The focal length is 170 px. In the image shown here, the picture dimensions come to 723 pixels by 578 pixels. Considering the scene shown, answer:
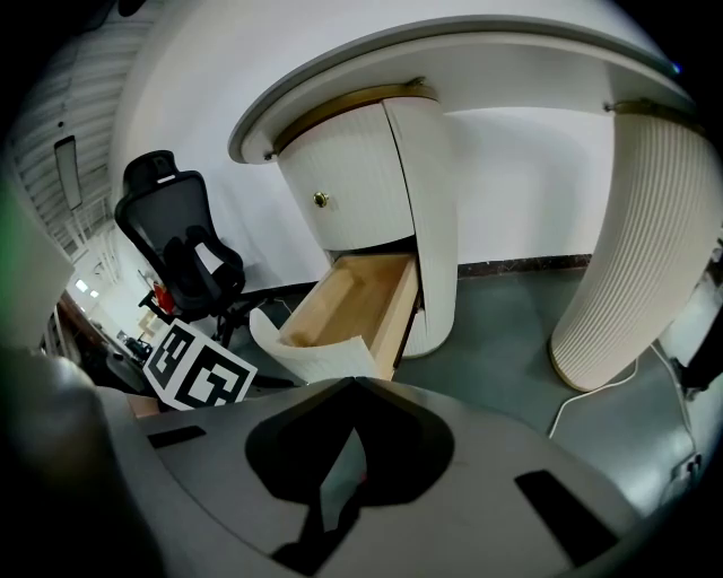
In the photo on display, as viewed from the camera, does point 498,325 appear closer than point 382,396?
No

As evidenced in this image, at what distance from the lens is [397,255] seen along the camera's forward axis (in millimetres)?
392

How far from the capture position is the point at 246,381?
0.143m

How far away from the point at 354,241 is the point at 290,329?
0.715 ft

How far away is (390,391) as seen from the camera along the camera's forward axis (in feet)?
0.283

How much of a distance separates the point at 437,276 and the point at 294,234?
783 mm

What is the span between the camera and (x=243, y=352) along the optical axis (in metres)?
0.956

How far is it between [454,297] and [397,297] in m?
0.292

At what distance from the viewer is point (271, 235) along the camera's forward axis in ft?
2.960

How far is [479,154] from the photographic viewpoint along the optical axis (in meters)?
0.427

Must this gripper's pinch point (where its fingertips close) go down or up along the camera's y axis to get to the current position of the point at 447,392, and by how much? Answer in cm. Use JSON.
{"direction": "down", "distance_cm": 25.9}

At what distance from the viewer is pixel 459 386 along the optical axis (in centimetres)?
45.6

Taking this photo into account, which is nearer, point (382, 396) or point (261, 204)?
point (382, 396)

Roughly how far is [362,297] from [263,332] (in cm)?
27.1

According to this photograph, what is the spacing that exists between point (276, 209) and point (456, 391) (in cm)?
109.8

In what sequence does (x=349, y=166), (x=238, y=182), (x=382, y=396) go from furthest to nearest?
(x=238, y=182), (x=349, y=166), (x=382, y=396)

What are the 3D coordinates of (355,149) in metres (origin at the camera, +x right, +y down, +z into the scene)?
(-0.007, -0.202, 0.198)

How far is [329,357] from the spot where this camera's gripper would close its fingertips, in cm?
7.6

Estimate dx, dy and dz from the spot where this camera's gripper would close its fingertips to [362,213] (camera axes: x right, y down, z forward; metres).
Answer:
(0.010, -0.183, 0.159)

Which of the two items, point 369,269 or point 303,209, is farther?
point 369,269

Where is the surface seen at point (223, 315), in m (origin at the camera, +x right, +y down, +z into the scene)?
(-0.879, 0.143, 0.922)

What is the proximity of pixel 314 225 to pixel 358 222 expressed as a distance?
4.24 inches

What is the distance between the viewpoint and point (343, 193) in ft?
0.808

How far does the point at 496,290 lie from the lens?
0.635m

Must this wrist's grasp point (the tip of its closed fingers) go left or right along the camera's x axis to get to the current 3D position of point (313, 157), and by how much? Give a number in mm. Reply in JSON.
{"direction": "left", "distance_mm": 64}

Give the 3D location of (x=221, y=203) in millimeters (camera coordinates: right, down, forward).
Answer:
(-843, -548, 805)

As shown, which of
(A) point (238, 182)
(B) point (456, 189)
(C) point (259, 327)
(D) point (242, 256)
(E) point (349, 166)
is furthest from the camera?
(D) point (242, 256)
